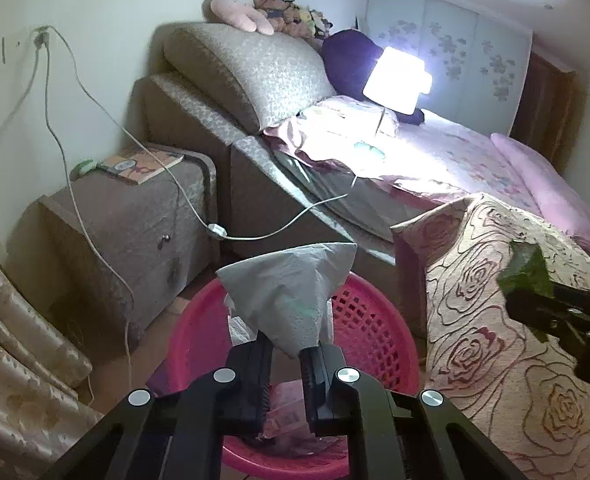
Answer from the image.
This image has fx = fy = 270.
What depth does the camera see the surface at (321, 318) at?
9.4 cm.

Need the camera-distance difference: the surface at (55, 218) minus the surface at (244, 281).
38.3 cm.

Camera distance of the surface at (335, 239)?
78.2 cm.

